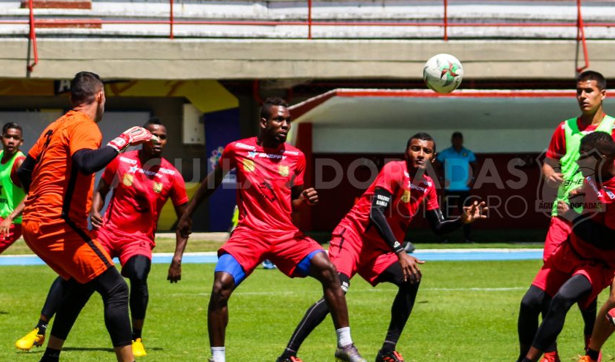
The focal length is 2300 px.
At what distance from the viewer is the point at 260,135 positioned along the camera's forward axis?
17.6 m

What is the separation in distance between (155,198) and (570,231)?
4858 mm

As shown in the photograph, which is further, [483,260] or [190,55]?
[190,55]

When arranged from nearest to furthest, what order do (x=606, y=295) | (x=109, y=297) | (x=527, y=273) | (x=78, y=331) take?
(x=109, y=297) < (x=78, y=331) < (x=606, y=295) < (x=527, y=273)

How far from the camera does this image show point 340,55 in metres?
47.7

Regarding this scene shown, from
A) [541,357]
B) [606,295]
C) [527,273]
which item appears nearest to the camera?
[541,357]

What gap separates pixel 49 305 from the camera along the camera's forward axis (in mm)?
19862

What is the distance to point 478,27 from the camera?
52.9 m

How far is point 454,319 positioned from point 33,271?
12.9 metres

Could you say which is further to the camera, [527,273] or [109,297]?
[527,273]

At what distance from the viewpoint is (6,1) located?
52.5 m

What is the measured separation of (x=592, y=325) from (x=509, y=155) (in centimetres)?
3401

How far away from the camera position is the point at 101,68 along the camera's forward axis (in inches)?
1844

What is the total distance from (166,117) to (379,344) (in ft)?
105

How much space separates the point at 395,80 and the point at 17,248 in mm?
9780

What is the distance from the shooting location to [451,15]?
174ft

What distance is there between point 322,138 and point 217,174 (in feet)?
104

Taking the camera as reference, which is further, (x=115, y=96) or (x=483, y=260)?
(x=115, y=96)

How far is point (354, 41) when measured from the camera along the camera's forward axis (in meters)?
47.9

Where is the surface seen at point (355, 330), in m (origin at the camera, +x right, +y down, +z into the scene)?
(0.47, 1.45, 22.29)

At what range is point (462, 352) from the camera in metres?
19.3

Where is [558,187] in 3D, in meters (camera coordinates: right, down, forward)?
(2.00, 0.05, 18.35)

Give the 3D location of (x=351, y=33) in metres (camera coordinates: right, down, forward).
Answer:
(1.00, -3.37, 52.60)
